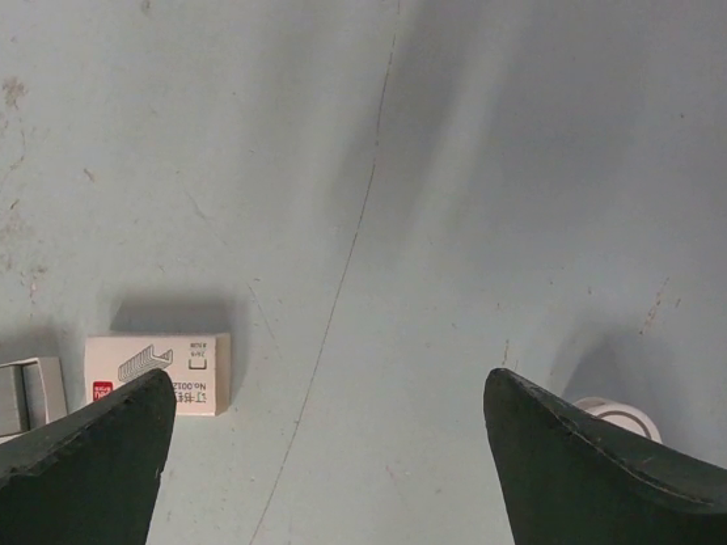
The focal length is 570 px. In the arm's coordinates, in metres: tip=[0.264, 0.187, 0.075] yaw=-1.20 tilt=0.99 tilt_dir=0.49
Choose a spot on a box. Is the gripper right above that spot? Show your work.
Box: at (190, 354)
Going straight down, the gripper lands at: (359, 378)
Error right in the image ~ -0.061 m
Error up in the image ~ 0.010 m
Image right, in the arm's axes = (cos(yaw), sin(yaw)) = (cos(-1.20), sin(-1.20)) = (0.362, -0.932)
Image up, in the arm's axes = (-sin(yaw), cos(yaw)) = (0.932, 0.362)
Move = error right * image right + error up * image up = -0.061 * (0.362, -0.932) + 0.010 * (0.932, 0.362) = (-0.013, 0.060) m
Target = tip + move = (0.264, 0.187) + (-0.013, 0.060) = (0.251, 0.247) m
Distance to move = sqrt((-0.013)**2 + 0.060**2) = 0.061 m
Lined up (within 0.02 m)? 0.061 >= 0.02, so no
